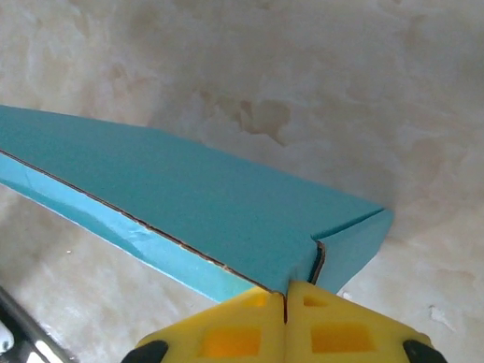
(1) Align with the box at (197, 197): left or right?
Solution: To grasp the box at (197, 197), the jaws have to slide left.
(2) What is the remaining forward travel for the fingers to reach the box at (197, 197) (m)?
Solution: Ignoring sideways offset, the box at (197, 197) is ahead of the fingertips along the approach axis by 0.043 meters.
